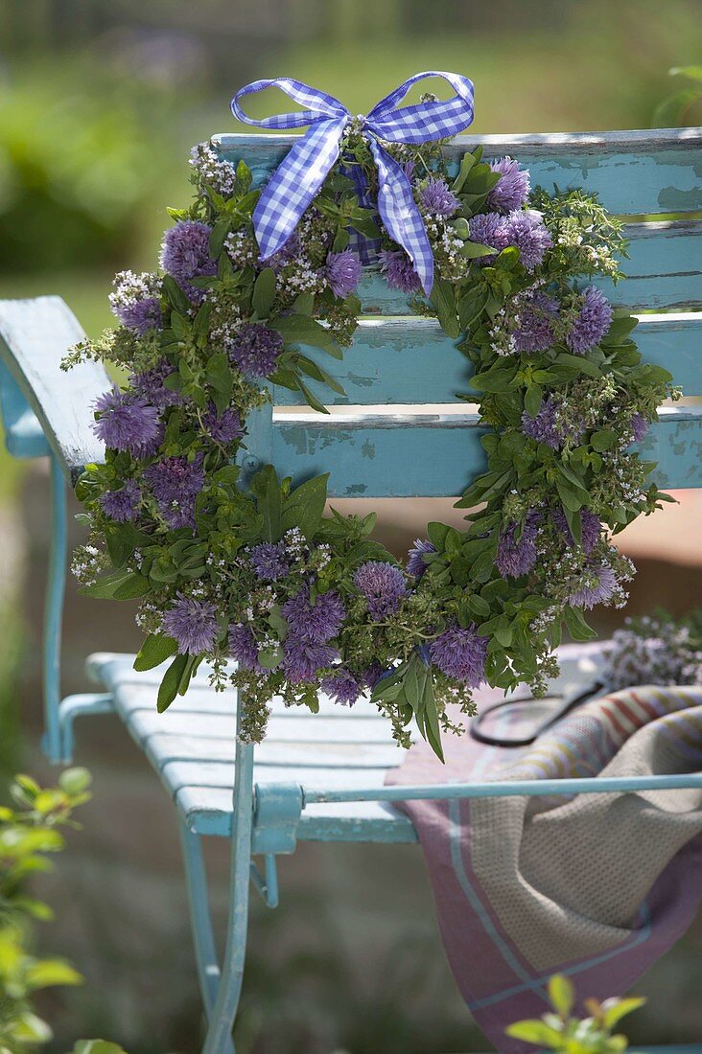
The ribbon tail at <402, 214> — real length? Answer in metres.
Answer: The longest visible dimension of the ribbon tail at <402, 214> is 0.087 m.
Can you estimate how far the herb wreath at <334, 559> is from the ribbon tail at <402, 214>? Answer in metres.
Answer: The ribbon tail at <402, 214> and the herb wreath at <334, 559> are 0.197 m apart.
I'm curious how wide the blue gingham ribbon at <326, 153> is. Answer in metres.
Answer: Side to side, the width of the blue gingham ribbon at <326, 153> is about 0.116 m.
the herb wreath at <334, 559> how wide
Answer in metres.
Answer: The real width of the herb wreath at <334, 559> is roughly 0.331 m.
